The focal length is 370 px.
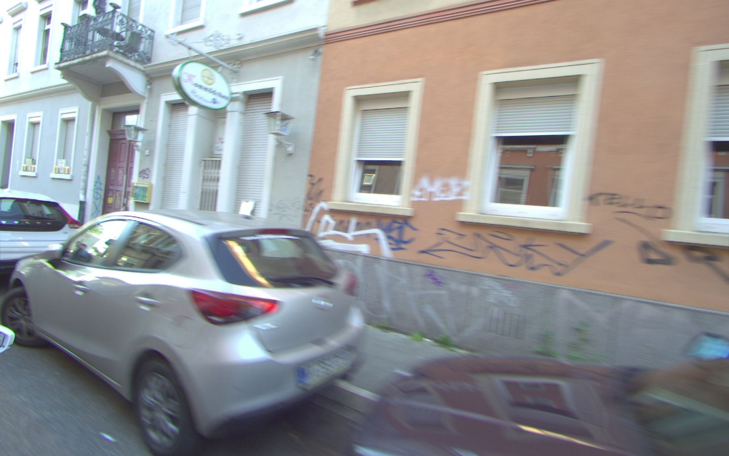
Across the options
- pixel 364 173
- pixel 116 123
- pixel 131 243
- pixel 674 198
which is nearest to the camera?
pixel 131 243

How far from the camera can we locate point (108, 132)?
1065cm

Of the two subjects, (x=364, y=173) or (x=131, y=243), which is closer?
(x=131, y=243)

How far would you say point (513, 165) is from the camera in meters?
8.34

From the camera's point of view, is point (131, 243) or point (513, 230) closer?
point (131, 243)

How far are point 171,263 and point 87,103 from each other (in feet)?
36.1

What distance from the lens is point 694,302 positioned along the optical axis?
152 inches

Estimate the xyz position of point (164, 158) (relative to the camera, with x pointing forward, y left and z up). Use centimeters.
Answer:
(912, 491, 187)

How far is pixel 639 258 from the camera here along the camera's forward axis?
4113mm

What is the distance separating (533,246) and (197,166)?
7176 millimetres

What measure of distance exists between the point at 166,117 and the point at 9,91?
10.5 m

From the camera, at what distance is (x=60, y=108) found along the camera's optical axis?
11.9 meters

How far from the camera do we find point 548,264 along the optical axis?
4.56 metres

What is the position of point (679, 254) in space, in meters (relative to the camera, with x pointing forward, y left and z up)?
(3.95, -3.30, -0.16)

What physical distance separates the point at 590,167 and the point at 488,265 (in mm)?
1619

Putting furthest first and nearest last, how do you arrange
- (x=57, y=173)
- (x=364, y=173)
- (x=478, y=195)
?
(x=57, y=173) → (x=364, y=173) → (x=478, y=195)

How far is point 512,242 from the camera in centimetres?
478

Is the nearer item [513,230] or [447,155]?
[513,230]

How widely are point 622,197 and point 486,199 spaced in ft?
5.16

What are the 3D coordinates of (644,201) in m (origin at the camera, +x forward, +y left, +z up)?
(4.13, -3.06, 0.39)

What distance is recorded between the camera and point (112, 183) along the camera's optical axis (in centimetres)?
1071

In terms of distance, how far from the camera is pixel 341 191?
6218 mm

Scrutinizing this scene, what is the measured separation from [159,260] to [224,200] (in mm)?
4948
